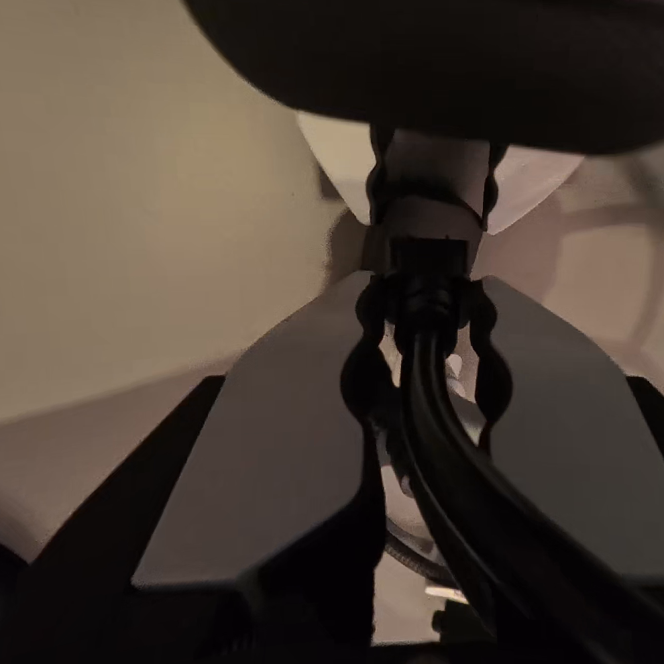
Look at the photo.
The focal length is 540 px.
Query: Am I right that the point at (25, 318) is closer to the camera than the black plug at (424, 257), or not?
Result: no
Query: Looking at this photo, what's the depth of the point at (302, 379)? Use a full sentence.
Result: In camera coordinates, the point at (302, 379) has a depth of 10 cm.
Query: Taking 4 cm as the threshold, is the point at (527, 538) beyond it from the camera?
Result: yes
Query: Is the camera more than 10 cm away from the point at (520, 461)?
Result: no
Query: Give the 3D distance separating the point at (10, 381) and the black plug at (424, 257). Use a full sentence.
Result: The point at (10, 381) and the black plug at (424, 257) are 19 cm apart.
